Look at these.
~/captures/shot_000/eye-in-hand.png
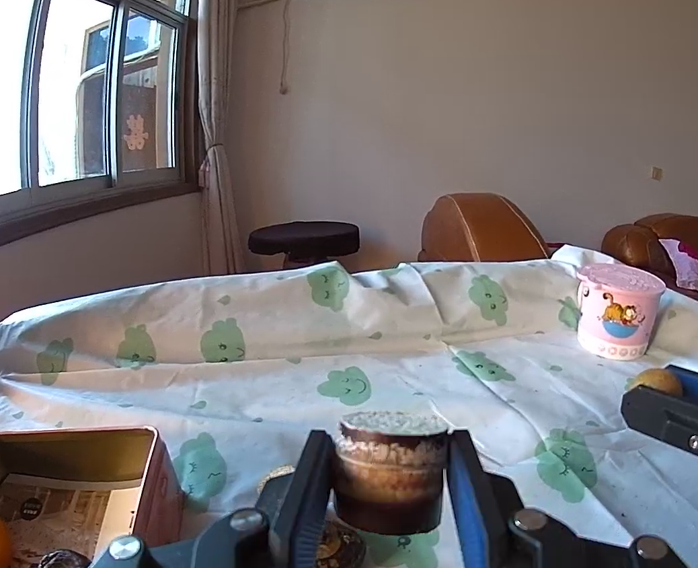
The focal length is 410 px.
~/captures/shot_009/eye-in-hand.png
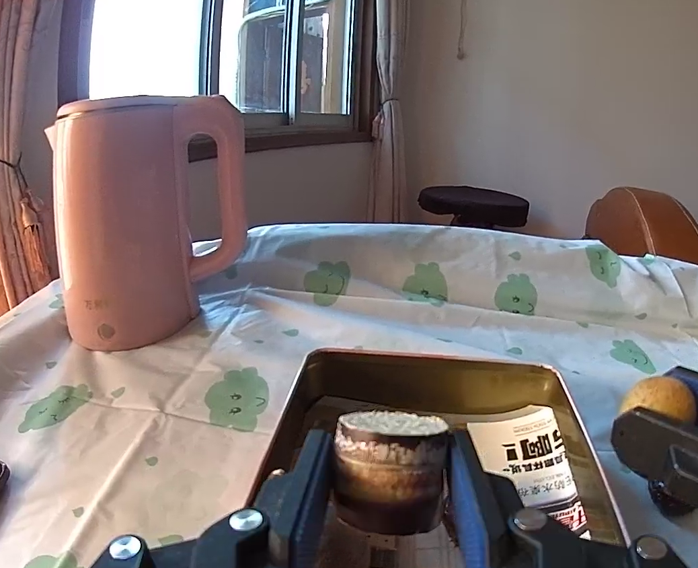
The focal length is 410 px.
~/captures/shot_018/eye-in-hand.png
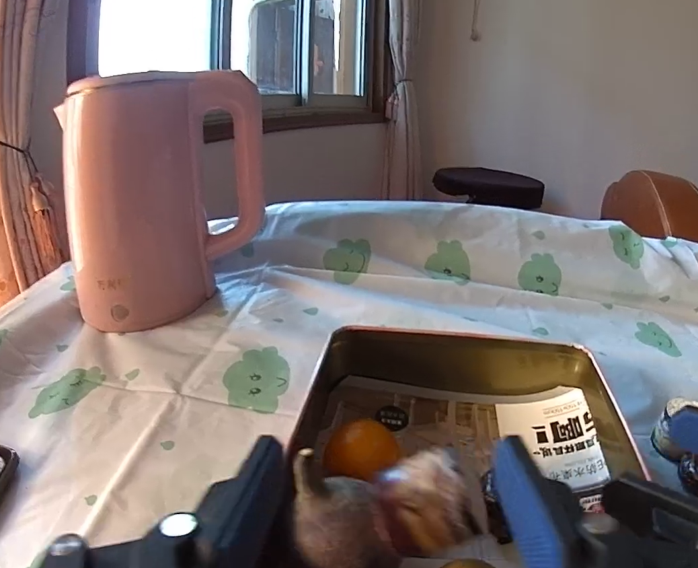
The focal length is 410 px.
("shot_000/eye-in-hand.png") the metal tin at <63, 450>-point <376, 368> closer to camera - The metal tin at <63, 450>.
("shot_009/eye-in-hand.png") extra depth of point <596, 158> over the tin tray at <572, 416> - 1.9 meters.
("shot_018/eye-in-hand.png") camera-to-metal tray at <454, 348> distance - 0.2 meters.
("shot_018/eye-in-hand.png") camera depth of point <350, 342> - 0.2 meters.
